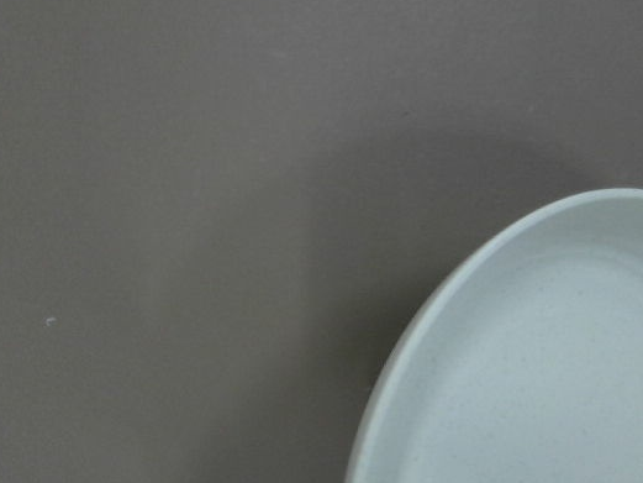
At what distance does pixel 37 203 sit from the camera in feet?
0.525

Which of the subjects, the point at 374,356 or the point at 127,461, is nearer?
the point at 127,461

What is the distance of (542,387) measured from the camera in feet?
0.616

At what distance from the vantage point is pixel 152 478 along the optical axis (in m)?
0.174

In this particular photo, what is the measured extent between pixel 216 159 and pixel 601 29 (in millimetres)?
150

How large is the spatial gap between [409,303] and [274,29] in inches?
3.91

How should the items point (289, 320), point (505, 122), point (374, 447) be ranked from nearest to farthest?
point (374, 447) < point (289, 320) < point (505, 122)

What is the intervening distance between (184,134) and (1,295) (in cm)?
7.0

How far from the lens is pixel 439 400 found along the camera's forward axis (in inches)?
6.88

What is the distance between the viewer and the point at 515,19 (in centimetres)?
20.4

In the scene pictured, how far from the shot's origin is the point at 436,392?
0.571 ft

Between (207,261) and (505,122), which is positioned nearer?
(207,261)

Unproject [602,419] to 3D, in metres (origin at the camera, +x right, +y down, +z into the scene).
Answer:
(0.095, 0.060, 0.197)

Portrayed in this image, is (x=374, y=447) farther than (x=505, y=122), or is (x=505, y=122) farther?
(x=505, y=122)

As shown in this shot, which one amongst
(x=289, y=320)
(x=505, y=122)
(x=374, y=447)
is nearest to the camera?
(x=374, y=447)

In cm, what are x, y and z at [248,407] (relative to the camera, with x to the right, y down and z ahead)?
(-2.3, 5.3, 18.2)

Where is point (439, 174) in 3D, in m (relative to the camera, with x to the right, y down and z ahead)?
(0.040, -0.023, 0.198)

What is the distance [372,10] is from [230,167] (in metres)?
0.069

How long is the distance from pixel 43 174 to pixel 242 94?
6.2cm

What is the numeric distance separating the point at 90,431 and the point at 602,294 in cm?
16.9

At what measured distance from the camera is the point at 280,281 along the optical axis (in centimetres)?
18.3

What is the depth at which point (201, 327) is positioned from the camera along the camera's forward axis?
0.176 metres

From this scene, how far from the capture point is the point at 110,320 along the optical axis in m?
0.168
